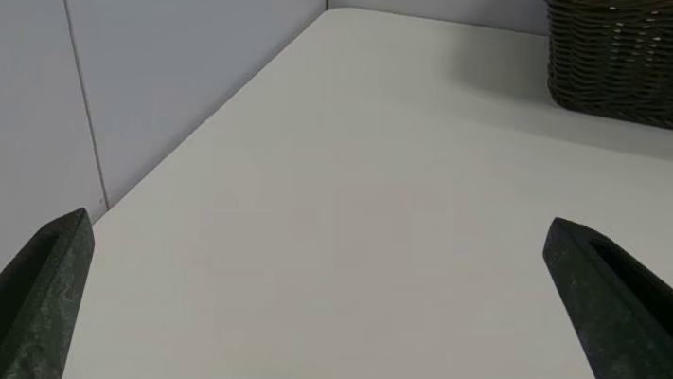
Quick check: how far is the spot at pixel column 24, row 339 from the spot at pixel column 25, row 226? (Unit: cm) Around 23.8 cm.
Depth estimate for the spot at pixel column 525, row 9, please. (Unit: cm) Around 62.9 cm.
depth from camera for the spot at pixel column 246, row 97
(Unit: cm) Around 49.5 cm.
